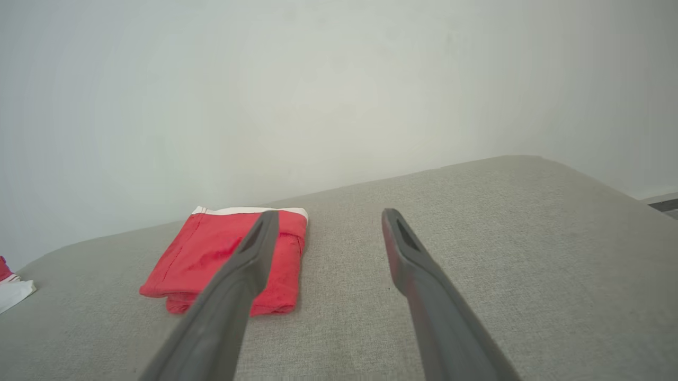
nearest pick (point x=383, y=322, point x=567, y=53)	Point x=383, y=322
depth reading for point x=552, y=102	555 mm
which farther point x=492, y=15 or point x=301, y=267	Point x=492, y=15
